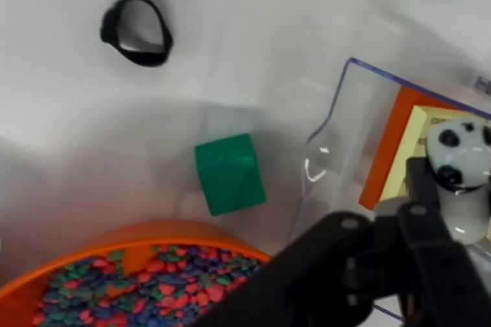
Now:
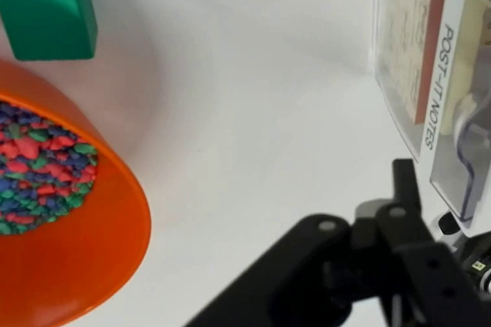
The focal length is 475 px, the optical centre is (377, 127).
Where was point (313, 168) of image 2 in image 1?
hidden
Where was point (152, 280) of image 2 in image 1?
out of view
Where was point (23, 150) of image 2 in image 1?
[212, 296]
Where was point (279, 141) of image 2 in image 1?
hidden
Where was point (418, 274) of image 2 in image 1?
on the gripper
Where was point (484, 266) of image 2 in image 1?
out of view
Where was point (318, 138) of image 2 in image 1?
hidden
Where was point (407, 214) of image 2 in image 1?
on the gripper
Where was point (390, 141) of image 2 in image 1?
out of view
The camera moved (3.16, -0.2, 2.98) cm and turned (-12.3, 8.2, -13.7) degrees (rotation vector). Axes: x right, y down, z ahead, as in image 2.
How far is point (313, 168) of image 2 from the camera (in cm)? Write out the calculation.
In image 1: hidden, so can't triangulate
Depth ≈ 34.6 cm
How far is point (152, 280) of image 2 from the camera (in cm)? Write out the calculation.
In image 1: out of view, so can't triangulate
Depth ≈ 36.5 cm
